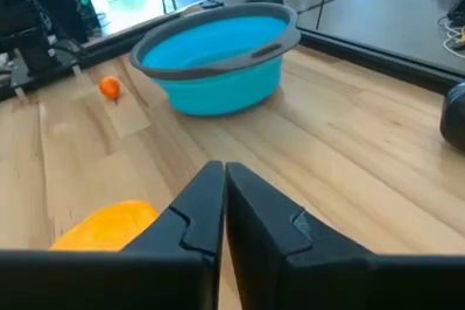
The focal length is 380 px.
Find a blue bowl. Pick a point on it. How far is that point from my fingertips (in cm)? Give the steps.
Where the fingertips would meet: pixel (231, 175), depth ≈ 10.9 cm
Blue bowl: pixel (239, 61), depth ≈ 35.8 cm
Forward = object depth - fingertip depth = 35.8 - 10.9 = 24.9 cm
Right of the fingertips ≈ 3.2 cm
Down from the fingertips ≈ -6.6 cm
Distance = √(forward² + right² + down²) = √(24.9² + 3.2² + (-6.6)²) = 26.0 cm
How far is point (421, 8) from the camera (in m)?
2.71
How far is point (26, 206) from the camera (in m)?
0.38
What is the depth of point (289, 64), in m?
0.51
